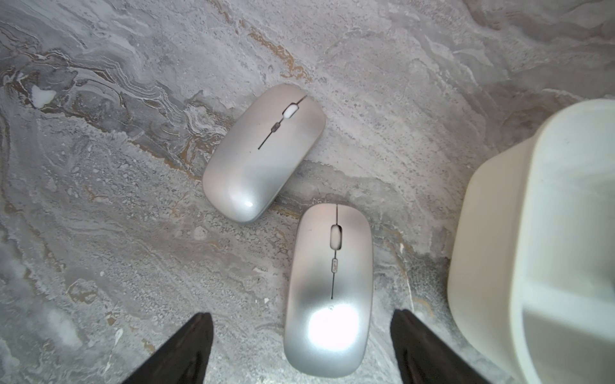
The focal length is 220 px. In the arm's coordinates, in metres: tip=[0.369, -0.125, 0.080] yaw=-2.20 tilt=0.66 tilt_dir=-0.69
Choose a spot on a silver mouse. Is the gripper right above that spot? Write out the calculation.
Silver mouse: pixel (259, 154)
Going straight down, the gripper lands at: (299, 292)
Gap right in the image ≈ -0.028 m
Gap up in the image ≈ 0.087 m
Image right, in the arm's axes = (cos(yaw), sin(yaw)) = (cos(-2.20), sin(-2.20)) = (-0.589, -0.808)
Image up, in the arm's axes = (-sin(yaw), cos(yaw)) = (0.808, -0.589)
Move = gap right × image right + gap up × image up = -0.028 × (-0.589, -0.808) + 0.087 × (0.808, -0.589) = (0.087, -0.029) m
Goal = tip + move = (0.369, -0.125) + (0.087, -0.029) = (0.456, -0.154) m
Distance to move = √(0.087² + (-0.029)²) = 0.092 m
Lined up (within 0.02 m)? 0.092 ≥ 0.02, so no
